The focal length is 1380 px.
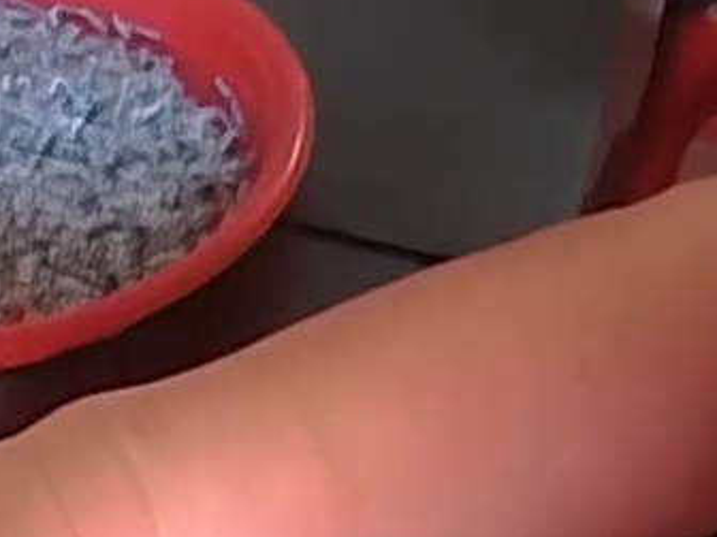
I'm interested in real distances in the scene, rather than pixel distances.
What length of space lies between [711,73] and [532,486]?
0.945m

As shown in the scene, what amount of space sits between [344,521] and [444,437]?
3.0 centimetres

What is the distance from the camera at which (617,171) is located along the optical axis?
1.208 m

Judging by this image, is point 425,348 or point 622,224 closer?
point 425,348

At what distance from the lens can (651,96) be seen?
1.207 meters

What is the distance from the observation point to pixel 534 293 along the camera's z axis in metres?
0.349

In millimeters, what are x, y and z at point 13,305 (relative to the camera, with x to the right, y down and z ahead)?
(-104, 11, 412)

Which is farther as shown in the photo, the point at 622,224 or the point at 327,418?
the point at 622,224

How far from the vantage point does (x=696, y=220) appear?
377 mm

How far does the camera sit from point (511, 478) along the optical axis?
322mm

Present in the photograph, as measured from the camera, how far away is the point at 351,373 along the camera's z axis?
0.308m

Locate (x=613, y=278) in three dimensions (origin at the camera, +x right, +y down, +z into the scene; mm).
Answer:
(64, 2, 352)

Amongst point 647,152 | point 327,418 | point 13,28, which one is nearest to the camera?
point 327,418

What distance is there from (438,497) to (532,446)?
26mm

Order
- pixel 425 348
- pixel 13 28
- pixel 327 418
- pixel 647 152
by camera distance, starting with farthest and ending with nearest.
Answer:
pixel 647 152 > pixel 13 28 > pixel 425 348 > pixel 327 418

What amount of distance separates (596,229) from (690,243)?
2.6 cm

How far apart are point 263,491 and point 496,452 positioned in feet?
0.208

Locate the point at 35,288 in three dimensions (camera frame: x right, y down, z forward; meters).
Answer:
(-0.099, 0.006, 0.415)

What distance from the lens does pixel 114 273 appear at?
0.425 meters

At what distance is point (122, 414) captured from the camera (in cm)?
27.9

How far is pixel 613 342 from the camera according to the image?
333mm

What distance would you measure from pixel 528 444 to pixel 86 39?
0.277 meters

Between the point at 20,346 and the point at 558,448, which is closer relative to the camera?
the point at 558,448
